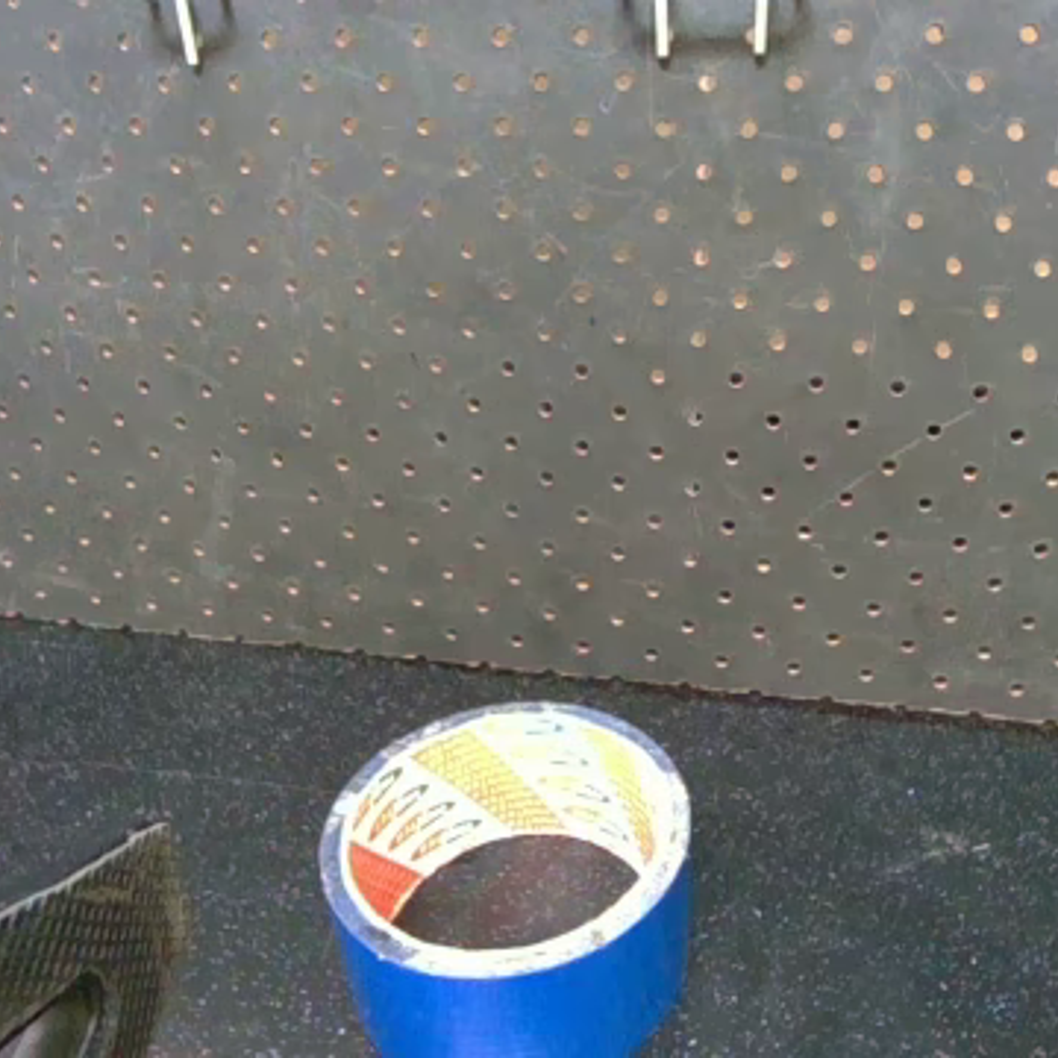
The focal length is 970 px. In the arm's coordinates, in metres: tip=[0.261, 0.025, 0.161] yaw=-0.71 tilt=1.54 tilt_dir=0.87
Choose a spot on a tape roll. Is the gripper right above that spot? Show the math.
Tape roll: pixel (545, 971)
Going straight down, the gripper lands: below the picture
Gap right in the picture ~ -0.022 m
Gap up in the picture ~ 0.059 m
Picture right, in the arm's axes = (cos(yaw), sin(yaw)) = (cos(-0.71), sin(-0.71)) = (0.758, -0.652)
Picture up, in the arm's axes = (-sin(yaw), cos(yaw)) = (0.652, 0.758)
Move = gap right * picture right + gap up * picture up = -0.022 * (0.758, -0.652) + 0.059 * (0.652, 0.758) = (0.022, 0.059) m
Goal = tip + move = (0.261, 0.025) + (0.022, 0.059) = (0.283, 0.084) m
Length of the move = sqrt(0.022**2 + 0.059**2) = 0.063 m
Lined up (within 0.02 m)? 0.063 >= 0.02, so no
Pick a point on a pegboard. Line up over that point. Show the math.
Pegboard: pixel (956, 362)
Going straight down, the gripper lands: below the picture
Gap right in the picture ~ 0.094 m
Gap up in the picture ~ 0.215 m
Picture right, in the arm's axes = (cos(yaw), sin(yaw)) = (cos(-0.71), sin(-0.71)) = (0.758, -0.652)
Picture up, in the arm's axes = (-sin(yaw), cos(yaw)) = (0.652, 0.758)
Move = gap right * picture right + gap up * picture up = 0.094 * (0.758, -0.652) + 0.215 * (0.652, 0.758) = (0.211, 0.102) m
Goal = tip + move = (0.261, 0.025) + (0.211, 0.102) = (0.472, 0.127) m
Length of the move = sqrt(0.211**2 + 0.102**2) = 0.234 m
Lined up to begin with (within 0.02 m)? 0.234 >= 0.02, so no
